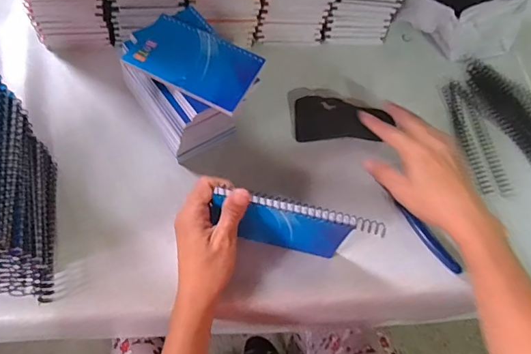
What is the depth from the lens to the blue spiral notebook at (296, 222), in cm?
40.8
